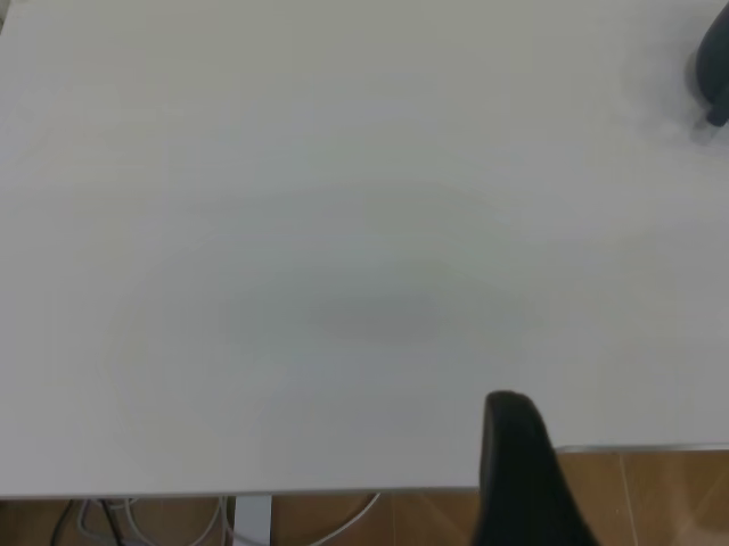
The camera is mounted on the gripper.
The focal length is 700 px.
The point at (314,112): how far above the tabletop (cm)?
0.0
